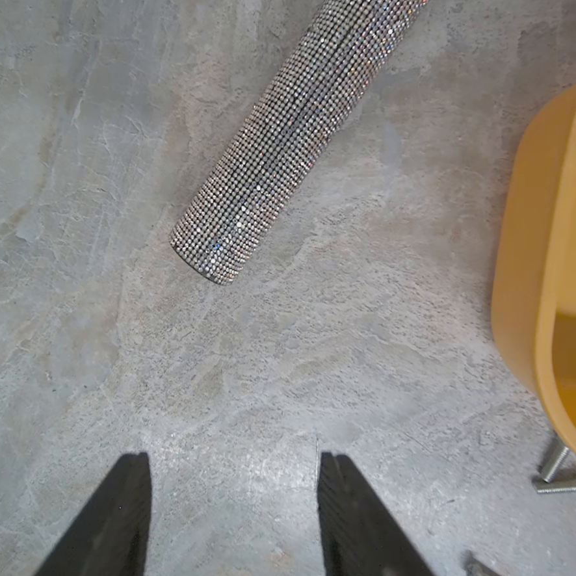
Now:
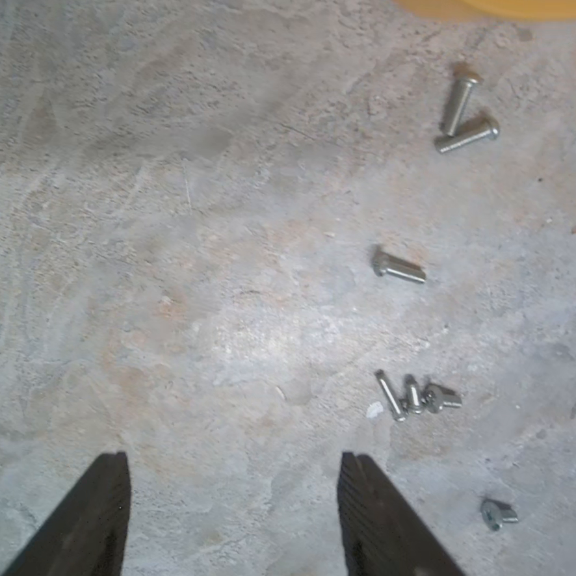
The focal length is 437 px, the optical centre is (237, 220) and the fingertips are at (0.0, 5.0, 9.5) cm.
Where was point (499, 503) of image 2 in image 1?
out of view
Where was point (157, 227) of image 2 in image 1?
[284, 488]
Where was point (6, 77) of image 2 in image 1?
[192, 344]
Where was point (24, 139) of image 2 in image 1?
[193, 392]
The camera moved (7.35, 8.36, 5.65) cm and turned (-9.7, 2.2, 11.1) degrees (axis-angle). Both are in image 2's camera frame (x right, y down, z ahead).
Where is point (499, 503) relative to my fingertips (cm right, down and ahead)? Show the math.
Match in image 1: out of view, so can't triangulate
Depth by eye ~ 21.9 cm
Right of the camera ~ 13.2 cm
Down from the camera ~ 13.3 cm
From the fingertips = (right, down, depth) - fingertips = (13.2, 13.3, 21.9) - (0.0, 5.0, 9.5) = (13.2, 8.3, 12.4) cm
Between the fingers? no
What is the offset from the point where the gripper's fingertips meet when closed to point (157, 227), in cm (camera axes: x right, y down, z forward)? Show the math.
Match in image 1: (284, 488)
Lens distortion: small, but non-square pixels can throw off triangulation
Depth by eye ~ 19.7 cm
Right of the camera = (x - centre x) * depth / focal length = (157 - 237) * 19.7 / 437 = -3.6 cm
Down from the camera = (y - centre y) * depth / focal length = (227 - 220) * 19.7 / 437 = 0.3 cm
From the fingertips = (right, down, depth) - fingertips = (-3.6, 0.3, 19.7) - (0.0, 5.0, 9.5) = (-3.6, -4.7, 10.2) cm
Between the fingers? no
